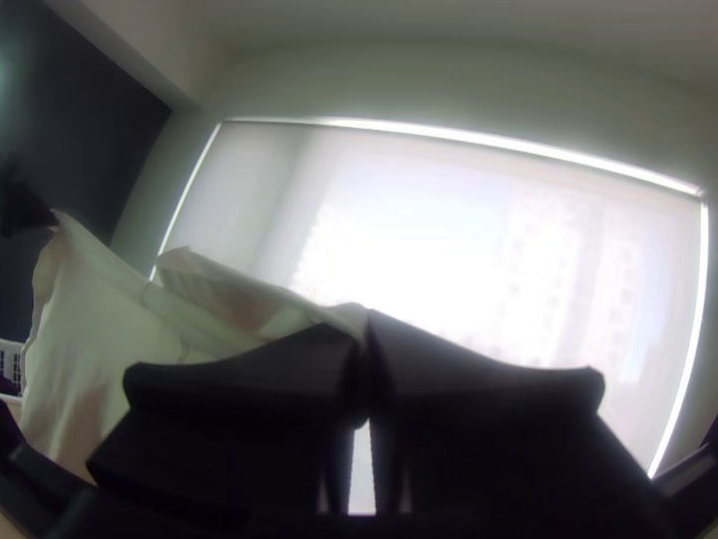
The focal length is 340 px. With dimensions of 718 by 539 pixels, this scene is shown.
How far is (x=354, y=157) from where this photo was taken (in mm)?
1079

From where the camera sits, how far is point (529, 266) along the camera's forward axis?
0.832 metres

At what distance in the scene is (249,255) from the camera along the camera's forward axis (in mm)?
1126

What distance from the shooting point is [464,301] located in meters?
0.860

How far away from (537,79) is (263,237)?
3.638 ft

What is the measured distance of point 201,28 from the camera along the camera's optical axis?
1.486 metres

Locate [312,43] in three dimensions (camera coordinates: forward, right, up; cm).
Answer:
(138.6, -23.4, 108.2)

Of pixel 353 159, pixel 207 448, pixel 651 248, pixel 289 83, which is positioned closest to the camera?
pixel 207 448

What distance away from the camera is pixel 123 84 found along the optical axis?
152.2 cm

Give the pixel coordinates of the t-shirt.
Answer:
(107, 340)

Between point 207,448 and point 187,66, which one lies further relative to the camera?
point 187,66

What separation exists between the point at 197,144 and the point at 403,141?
3.426 ft

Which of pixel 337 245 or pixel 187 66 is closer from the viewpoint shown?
pixel 337 245

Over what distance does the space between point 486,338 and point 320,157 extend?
790 millimetres

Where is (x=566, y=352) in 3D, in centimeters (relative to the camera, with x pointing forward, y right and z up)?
(75.2, 53.1, -23.1)

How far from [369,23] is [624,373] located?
5.131ft

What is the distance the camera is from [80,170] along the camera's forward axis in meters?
1.481

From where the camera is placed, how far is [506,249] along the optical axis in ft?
2.821
